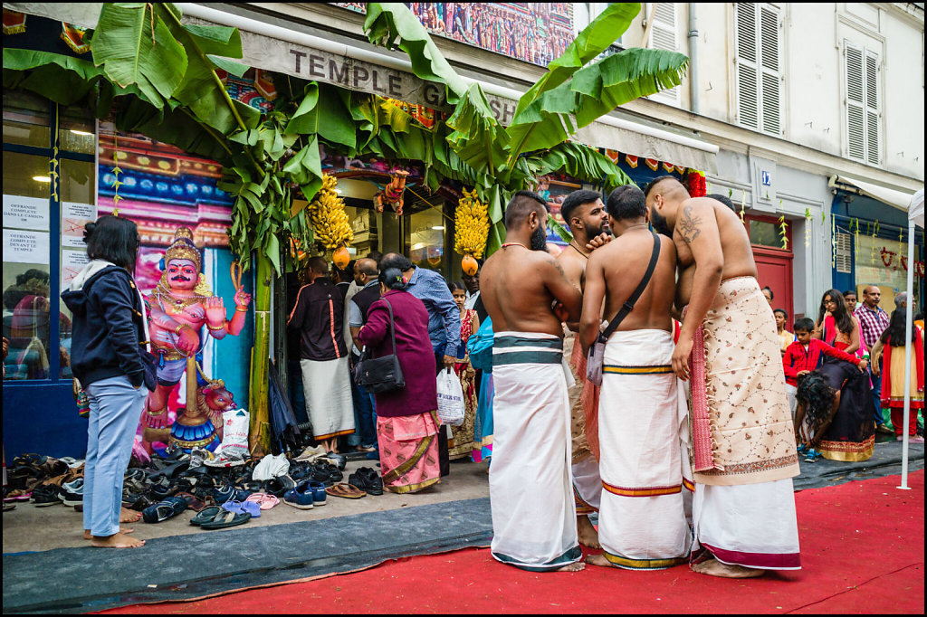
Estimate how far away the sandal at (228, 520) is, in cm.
466.0
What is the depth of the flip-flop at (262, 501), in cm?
515.6
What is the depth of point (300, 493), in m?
5.188
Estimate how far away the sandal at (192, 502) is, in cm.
494.1
